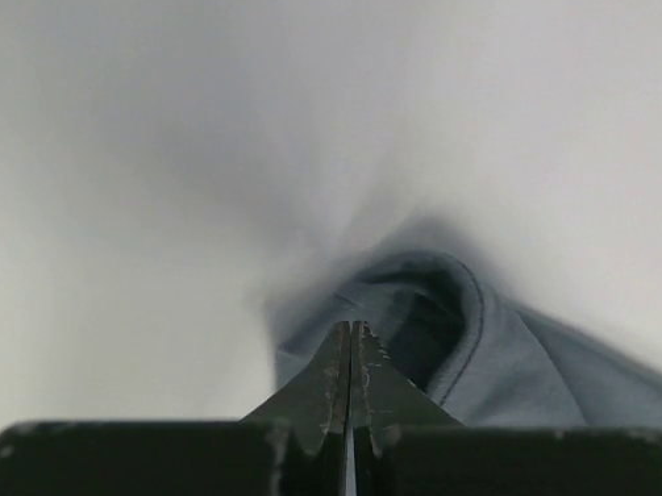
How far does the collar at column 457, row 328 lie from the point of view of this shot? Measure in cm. 16.8 centimeters
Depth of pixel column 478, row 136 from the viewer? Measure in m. 0.158 meters
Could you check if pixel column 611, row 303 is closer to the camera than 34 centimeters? yes
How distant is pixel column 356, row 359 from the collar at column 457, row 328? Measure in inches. 2.7 inches
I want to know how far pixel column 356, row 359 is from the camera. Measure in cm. 11.0 centimeters
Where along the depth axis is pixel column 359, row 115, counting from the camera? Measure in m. 0.151 meters
